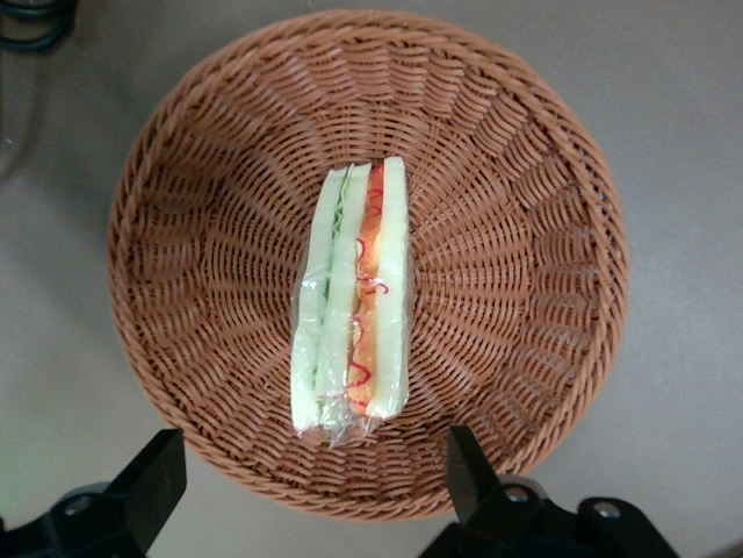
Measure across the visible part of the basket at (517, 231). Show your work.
True span ≈ 28.6 cm
Edges: (109, 265), (627, 265)
Span in pixels = 627 − 109 = 518 px
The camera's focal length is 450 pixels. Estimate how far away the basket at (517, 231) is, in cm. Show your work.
Distance = focal length × true span ÷ span in pixels = 450 × 28.6 ÷ 518 = 24.8 cm
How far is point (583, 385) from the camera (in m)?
0.246
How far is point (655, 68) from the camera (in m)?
0.261
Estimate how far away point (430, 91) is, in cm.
24.9
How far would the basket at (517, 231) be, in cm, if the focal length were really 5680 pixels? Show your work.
Distance = focal length × true span ÷ span in pixels = 5680 × 28.6 ÷ 518 = 313.6 cm
